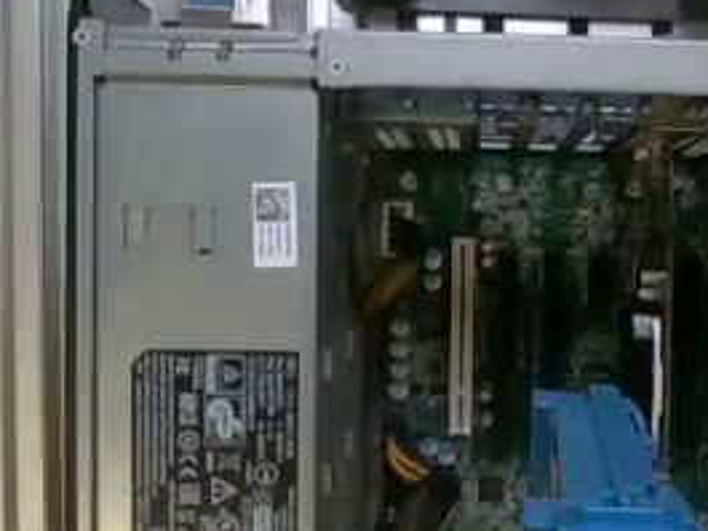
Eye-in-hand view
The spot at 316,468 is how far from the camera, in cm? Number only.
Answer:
33.1
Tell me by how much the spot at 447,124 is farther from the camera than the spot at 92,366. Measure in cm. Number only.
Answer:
5.6
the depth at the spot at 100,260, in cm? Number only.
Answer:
33.4
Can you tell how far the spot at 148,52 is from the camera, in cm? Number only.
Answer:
32.7
